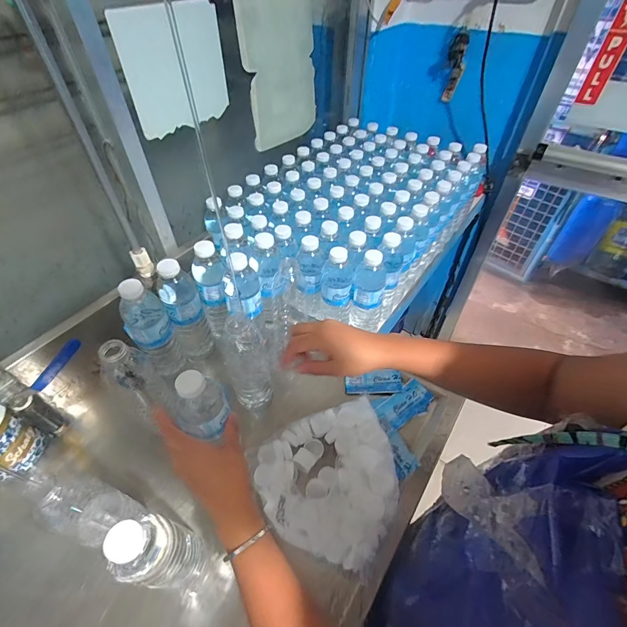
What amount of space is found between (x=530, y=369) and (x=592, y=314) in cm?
226.2

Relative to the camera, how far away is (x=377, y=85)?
4.117 ft

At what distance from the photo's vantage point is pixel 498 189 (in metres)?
1.20

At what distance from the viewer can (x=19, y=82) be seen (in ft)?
2.12

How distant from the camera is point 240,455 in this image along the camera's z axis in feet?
1.28

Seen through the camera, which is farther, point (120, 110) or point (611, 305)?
point (611, 305)

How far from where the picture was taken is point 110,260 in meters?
0.68

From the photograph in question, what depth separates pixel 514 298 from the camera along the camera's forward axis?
86.22 inches

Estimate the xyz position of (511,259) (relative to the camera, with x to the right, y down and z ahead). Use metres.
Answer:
(1.344, -0.358, 2.328)

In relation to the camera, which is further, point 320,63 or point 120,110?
point 320,63

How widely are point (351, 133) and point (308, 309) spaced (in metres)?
0.66

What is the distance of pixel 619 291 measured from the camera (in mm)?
2128

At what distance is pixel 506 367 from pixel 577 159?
3.093ft

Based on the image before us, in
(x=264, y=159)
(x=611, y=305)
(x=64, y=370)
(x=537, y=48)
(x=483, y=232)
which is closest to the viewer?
(x=64, y=370)

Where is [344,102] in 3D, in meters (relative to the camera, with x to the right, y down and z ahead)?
(0.107, -0.720, 1.208)

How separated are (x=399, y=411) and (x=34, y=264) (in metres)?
0.67

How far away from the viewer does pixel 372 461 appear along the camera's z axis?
46.6 centimetres

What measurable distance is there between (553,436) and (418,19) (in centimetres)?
158.1

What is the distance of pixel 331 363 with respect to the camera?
16.43 inches

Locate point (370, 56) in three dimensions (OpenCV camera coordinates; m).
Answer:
(0.183, -0.820, 1.140)

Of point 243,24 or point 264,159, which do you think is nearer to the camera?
point 243,24

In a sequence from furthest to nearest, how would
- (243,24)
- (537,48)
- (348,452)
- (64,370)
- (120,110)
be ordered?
(537,48) → (243,24) → (64,370) → (120,110) → (348,452)

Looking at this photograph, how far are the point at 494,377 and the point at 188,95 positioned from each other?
696 millimetres
